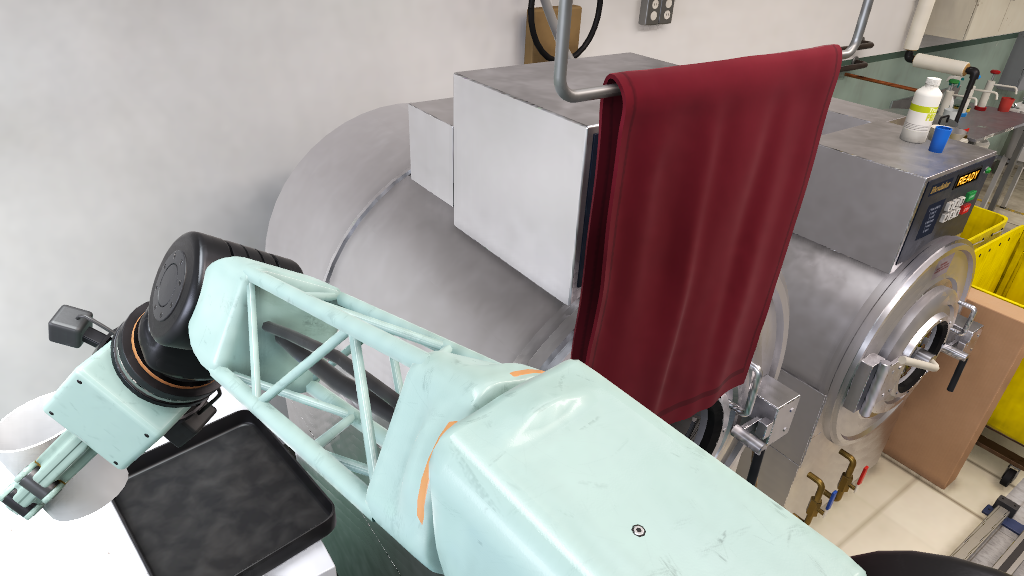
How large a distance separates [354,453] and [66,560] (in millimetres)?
624

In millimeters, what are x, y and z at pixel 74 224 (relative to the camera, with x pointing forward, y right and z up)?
(1796, -1217, 177)

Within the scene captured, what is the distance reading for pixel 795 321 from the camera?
79.93 inches

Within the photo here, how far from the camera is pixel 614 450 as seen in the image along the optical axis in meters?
0.220

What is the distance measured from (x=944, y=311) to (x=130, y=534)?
2274mm

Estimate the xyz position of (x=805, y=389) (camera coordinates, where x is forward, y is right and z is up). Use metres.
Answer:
(2.037, 0.926, -0.320)

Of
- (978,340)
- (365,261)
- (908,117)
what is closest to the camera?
(365,261)

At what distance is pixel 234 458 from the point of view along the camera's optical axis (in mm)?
1248

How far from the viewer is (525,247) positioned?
3.710 feet

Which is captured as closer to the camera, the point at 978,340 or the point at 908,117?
the point at 908,117

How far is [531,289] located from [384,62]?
4.290 feet

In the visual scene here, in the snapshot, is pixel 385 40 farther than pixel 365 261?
Yes

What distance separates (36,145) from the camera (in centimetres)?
166.6

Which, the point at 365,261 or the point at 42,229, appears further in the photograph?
the point at 42,229

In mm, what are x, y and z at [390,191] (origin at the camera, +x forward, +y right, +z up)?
(1501, -282, 224)

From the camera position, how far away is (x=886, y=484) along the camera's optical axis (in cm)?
265.3

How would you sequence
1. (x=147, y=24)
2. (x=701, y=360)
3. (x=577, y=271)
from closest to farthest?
(x=701, y=360) → (x=577, y=271) → (x=147, y=24)

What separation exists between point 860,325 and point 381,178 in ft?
4.663

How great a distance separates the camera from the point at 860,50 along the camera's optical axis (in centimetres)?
379.4

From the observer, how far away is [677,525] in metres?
0.198

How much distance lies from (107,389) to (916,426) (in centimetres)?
297.1

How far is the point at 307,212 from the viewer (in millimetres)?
1660

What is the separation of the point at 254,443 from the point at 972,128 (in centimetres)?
470.0
